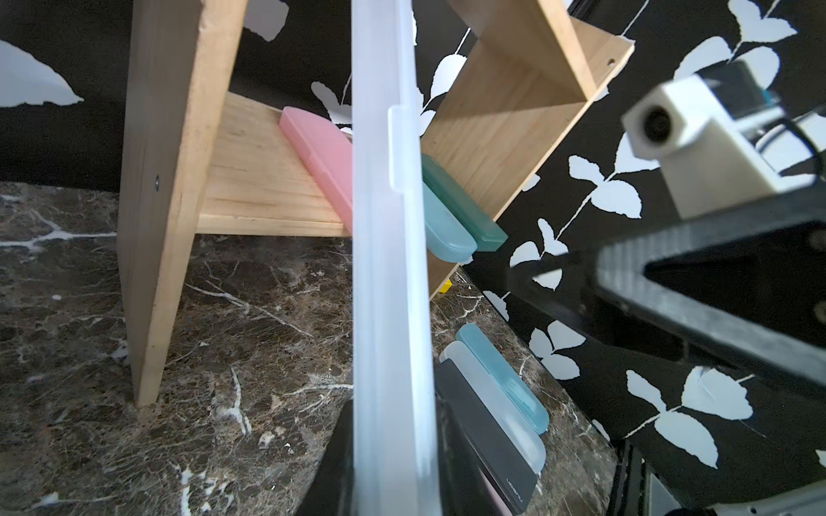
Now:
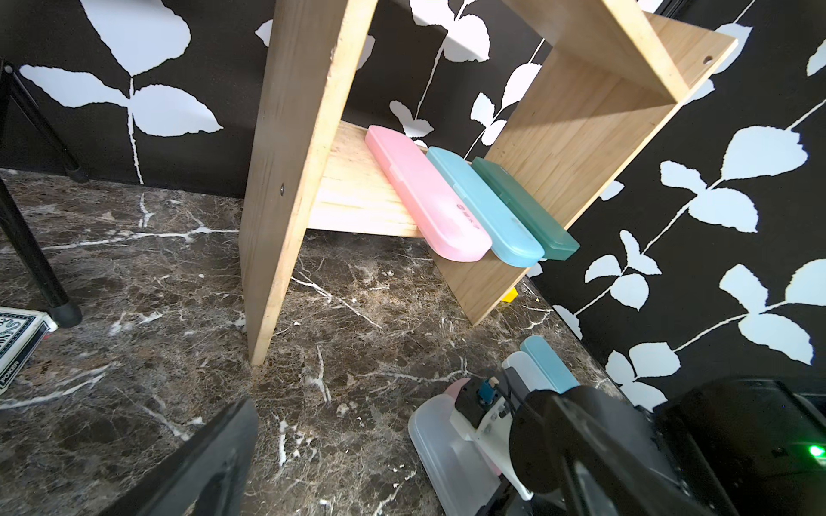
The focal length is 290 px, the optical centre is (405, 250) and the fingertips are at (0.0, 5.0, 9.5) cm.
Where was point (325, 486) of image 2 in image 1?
out of view
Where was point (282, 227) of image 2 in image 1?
[159, 231]
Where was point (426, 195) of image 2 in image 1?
[352, 188]
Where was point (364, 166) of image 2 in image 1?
[277, 154]
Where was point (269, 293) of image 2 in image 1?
[150, 316]
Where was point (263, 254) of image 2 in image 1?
[141, 265]
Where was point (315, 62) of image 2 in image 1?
[185, 8]
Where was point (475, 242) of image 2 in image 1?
[409, 238]
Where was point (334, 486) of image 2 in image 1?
out of view
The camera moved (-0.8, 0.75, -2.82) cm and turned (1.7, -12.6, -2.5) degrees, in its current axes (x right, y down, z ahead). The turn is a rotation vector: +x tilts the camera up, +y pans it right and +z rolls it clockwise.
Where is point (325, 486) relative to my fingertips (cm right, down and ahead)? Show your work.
In image 1: out of view, so can't triangulate
Depth ≈ 28.5 cm
Right of the camera ≈ -7.9 cm
Down from the camera ≈ 21.7 cm
From the fingertips = (right, down, depth) - fingertips = (-7.9, 21.7, 28.5) - (0.0, 5.0, 9.5) = (-7.9, 16.7, 19.0) cm
Would closing now pinch that exact spot? no
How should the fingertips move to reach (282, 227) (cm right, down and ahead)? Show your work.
In image 1: (159, 231)
Lens distortion: small
Without the rotation = (159, 231) rotated by (-1.7, 12.6, 2.5) degrees = (254, 234)
Shift in x = 254 - 282 = -28 px
Pixels from centre = 254 - 405 = -151 px
Depth = (focal length · move right - pixels from centre · move ahead) / shift = (290 · (-0.8) - (-151) · (-2.82)) / (-28) = (-232 - 425.82) / (-28) = -657.82 / (-28) = 23.5 cm
Right of the camera ≈ -10.0 cm
Down from the camera ≈ -1.7 cm
From the fingertips = (right, down, depth) - fingertips = (-10.0, -1.7, 23.5) - (0.0, 5.0, 9.5) = (-10.0, -6.7, 14.0) cm
Would closing now pinch that exact spot? no
